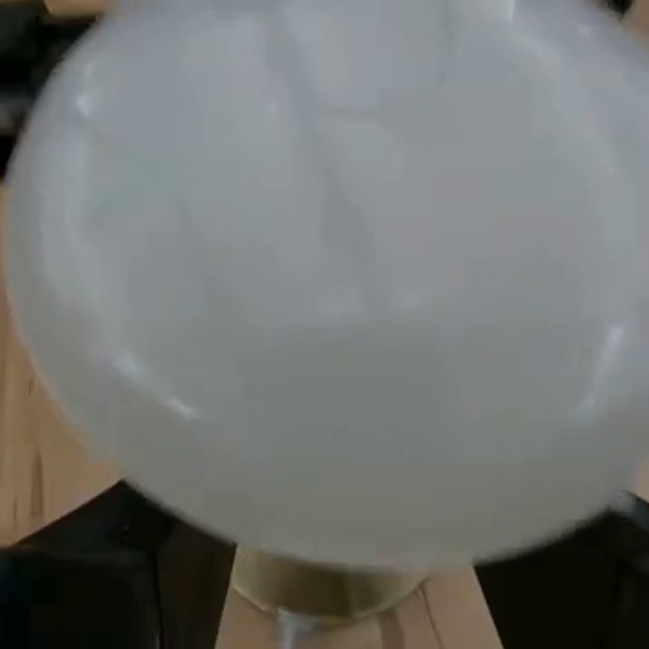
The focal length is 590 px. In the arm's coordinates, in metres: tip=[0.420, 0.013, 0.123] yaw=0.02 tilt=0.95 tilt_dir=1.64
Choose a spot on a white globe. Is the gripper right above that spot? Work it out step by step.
White globe: at (372, 255)
Spot straight below the gripper: (350, 428)
Offset right in the image ≈ 0.001 m
Offset up in the image ≈ -0.005 m, ignoring height (the point only appears above the landing spot because of the viewpoint)
Image right, in the arm's axes = (cos(yaw), sin(yaw)) = (cos(0.02), sin(0.02)) = (1.000, 0.020)
Image up, in the arm's axes = (-sin(yaw), cos(yaw)) = (-0.020, 1.000)
Move = offset right × image right + offset up × image up = 0.001 × (1.000, 0.020) + (-0.005) × (-0.020, 1.000) = (0.001, -0.005) m
Target = tip + move = (0.420, 0.013) + (0.001, -0.005) = (0.421, 0.008) m
Distance to move = √(0.001² + (-0.005)²) = 0.005 m
Lined up (within 0.02 m)? 0.005 < 0.02, so yes
